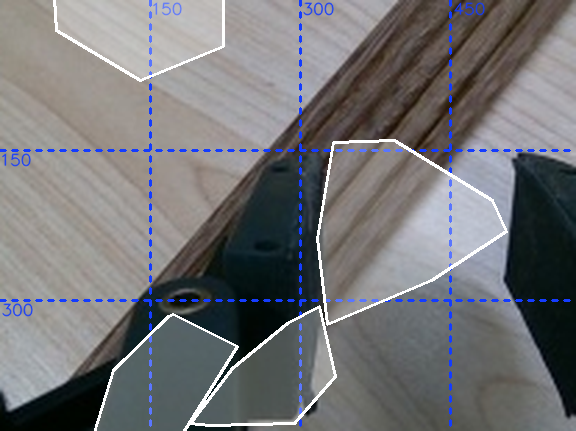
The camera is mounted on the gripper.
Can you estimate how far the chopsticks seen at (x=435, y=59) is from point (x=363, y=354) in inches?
2.8 inches
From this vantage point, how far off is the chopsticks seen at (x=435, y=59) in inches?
5.5 inches
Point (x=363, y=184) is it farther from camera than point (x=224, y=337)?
Yes
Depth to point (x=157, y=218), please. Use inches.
5.4 inches
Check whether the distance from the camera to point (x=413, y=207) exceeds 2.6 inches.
Yes
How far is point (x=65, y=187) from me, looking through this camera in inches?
5.7 inches
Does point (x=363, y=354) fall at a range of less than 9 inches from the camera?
Yes
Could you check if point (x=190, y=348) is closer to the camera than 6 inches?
Yes
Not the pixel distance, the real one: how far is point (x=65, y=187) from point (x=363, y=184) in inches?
2.7 inches
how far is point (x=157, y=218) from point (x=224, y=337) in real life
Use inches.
3.0 inches
